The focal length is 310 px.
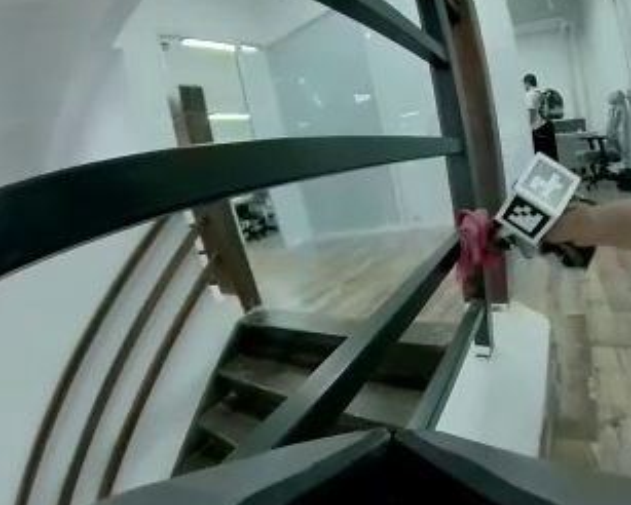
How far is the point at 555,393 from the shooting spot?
24.06 inches

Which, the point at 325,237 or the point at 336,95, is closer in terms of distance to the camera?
the point at 336,95

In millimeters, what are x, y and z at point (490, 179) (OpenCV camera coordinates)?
(460, -207, 744)

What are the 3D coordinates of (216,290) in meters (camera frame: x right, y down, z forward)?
(-0.586, 0.218, 1.855)

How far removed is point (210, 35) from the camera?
2.929 meters

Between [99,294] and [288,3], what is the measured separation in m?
3.491

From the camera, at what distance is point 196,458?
1416mm

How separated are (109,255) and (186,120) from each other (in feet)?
2.579

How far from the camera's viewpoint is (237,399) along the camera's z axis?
1.592 meters

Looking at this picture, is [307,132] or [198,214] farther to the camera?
[307,132]

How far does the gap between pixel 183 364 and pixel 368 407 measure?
1.039 meters

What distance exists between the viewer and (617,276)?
1005 mm

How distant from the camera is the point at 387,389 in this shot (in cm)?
110.2

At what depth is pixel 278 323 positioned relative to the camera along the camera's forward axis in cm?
159.1

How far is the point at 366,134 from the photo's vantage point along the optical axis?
10.130 ft

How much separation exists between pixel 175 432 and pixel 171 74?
301.6 cm

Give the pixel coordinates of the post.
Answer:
[465,105]

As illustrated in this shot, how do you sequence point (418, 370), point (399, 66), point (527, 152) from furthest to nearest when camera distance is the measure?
point (399, 66), point (527, 152), point (418, 370)
